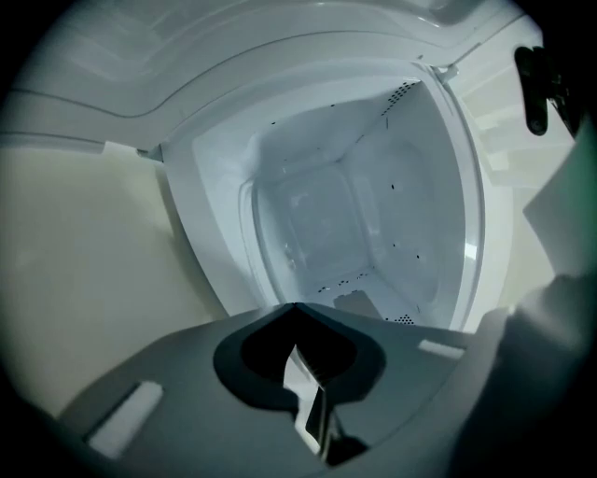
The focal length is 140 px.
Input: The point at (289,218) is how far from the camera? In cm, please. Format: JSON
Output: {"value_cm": 33.2}
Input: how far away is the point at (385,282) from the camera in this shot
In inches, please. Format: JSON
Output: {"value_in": 10.5}
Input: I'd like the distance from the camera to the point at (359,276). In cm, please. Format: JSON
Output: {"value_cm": 32.4}
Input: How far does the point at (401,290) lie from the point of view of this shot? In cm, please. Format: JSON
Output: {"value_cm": 21.6}
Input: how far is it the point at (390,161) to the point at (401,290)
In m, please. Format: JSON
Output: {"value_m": 0.216}
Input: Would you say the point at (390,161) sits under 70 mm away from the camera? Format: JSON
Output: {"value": false}
